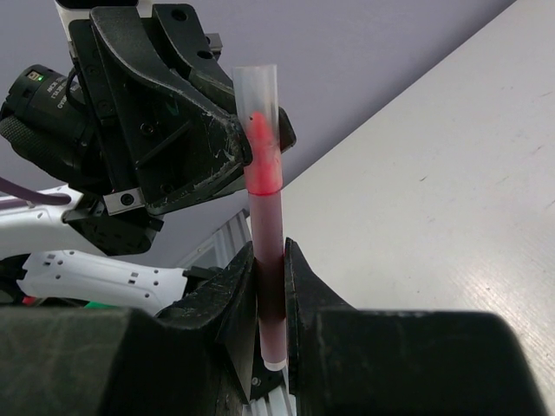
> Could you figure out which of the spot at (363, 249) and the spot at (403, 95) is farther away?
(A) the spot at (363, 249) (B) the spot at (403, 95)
B
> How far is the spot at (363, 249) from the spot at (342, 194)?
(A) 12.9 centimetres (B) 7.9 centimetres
A
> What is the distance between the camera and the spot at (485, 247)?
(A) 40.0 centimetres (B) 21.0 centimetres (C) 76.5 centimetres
A
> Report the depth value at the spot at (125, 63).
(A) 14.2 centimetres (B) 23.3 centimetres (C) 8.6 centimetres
A
